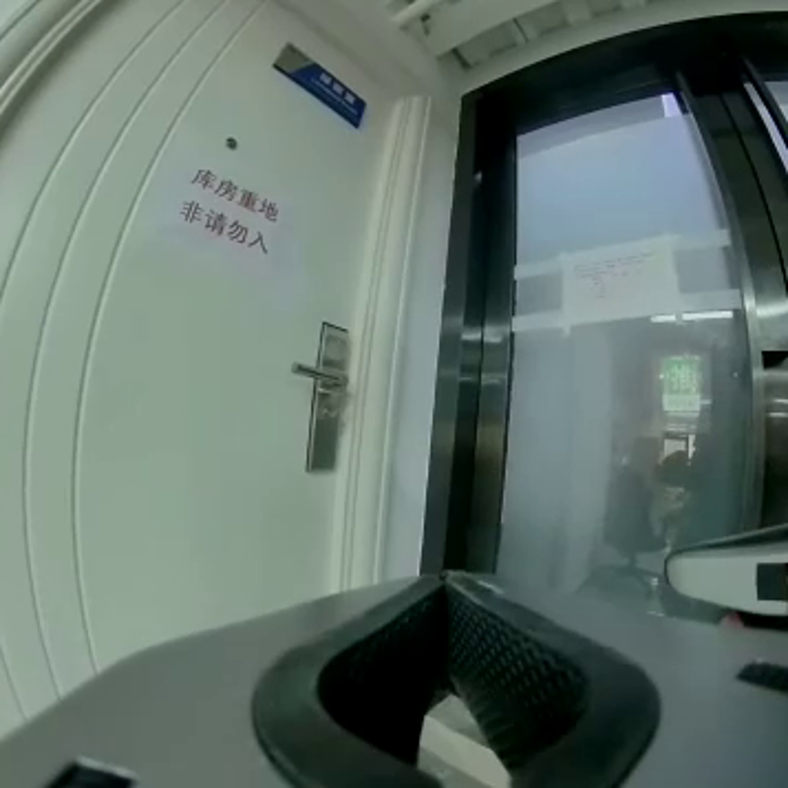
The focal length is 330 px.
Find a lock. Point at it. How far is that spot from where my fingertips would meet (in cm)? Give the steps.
Where the fingertips would meet: at (458, 569), depth: about 11.0 cm
Lock: at (327, 394), depth: about 71.5 cm
Forward = object depth - fingertip depth = 71.5 - 11.0 = 60.5 cm
Right of the fingertips: about -24.7 cm
Down from the fingertips: about -10.2 cm
Straight-line distance = sqrt(forward^2 + right^2 + down^2) = sqrt(60.5^2 + (-24.7)^2 + (-10.2)^2) = 66.1 cm
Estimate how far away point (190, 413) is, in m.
0.498
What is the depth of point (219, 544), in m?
0.531
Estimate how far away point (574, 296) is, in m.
0.887
